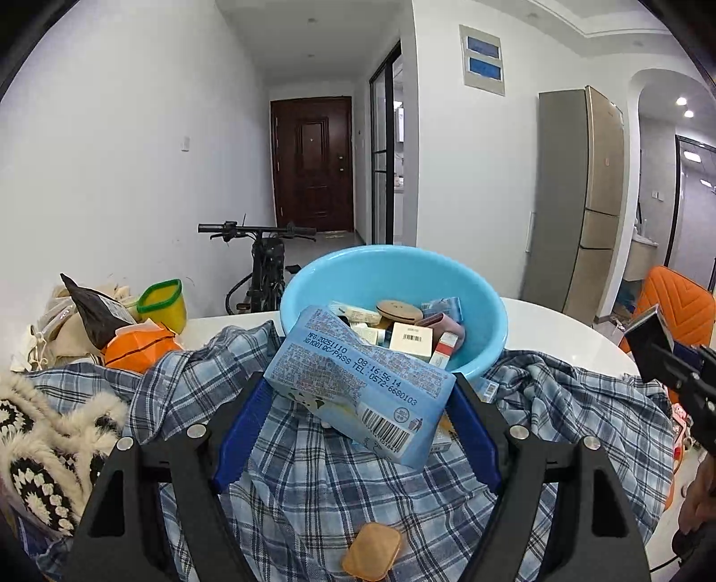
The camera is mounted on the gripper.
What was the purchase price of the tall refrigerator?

The photo does not show the purchase price of the refrigerator, so it cannot be determined.

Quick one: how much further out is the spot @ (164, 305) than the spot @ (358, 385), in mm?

357 millimeters

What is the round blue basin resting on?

The round blue basin is resting on the table.

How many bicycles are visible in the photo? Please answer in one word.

One

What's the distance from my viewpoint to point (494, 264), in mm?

1830 millimeters

